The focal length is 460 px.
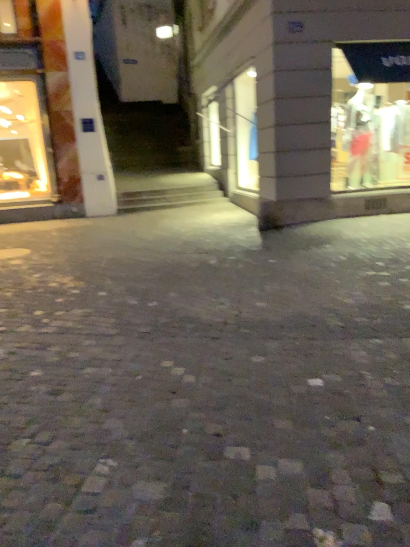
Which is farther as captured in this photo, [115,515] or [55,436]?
[55,436]

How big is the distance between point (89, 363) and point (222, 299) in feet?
4.85

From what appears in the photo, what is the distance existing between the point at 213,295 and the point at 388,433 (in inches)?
91.2

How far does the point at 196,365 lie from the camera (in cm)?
283

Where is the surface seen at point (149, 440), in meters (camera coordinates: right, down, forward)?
(-0.25, 0.78, 2.07)

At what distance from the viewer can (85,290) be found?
451 cm

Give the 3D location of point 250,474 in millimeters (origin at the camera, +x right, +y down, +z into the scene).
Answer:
(183, 825, 1825)

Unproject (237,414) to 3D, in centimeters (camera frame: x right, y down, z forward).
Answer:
(16, 73, 226)

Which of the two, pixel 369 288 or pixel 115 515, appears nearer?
pixel 115 515

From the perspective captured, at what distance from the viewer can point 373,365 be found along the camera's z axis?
2.70 m

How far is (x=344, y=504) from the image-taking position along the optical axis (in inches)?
65.1

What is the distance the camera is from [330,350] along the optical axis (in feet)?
9.63

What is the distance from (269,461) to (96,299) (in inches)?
107

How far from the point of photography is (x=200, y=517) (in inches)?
63.9

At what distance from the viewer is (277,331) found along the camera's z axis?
330 cm

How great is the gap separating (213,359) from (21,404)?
1.15 meters

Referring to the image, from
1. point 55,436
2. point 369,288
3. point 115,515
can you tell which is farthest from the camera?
point 369,288

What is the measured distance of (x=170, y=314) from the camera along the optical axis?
3771 millimetres

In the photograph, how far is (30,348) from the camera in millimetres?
3211

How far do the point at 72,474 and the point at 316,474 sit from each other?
0.98 m

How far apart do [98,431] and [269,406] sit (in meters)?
0.85

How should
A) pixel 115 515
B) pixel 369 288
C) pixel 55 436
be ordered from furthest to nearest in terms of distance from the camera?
pixel 369 288, pixel 55 436, pixel 115 515
